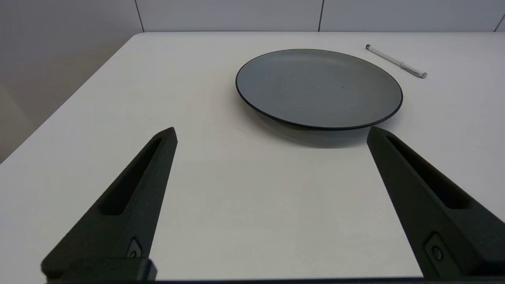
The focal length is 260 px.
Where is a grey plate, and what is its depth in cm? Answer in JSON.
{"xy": [318, 89], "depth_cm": 37.2}
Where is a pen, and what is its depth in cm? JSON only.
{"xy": [421, 74], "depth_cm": 41.3}
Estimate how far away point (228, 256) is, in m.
0.196
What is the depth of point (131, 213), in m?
0.073
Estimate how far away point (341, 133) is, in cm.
30.8
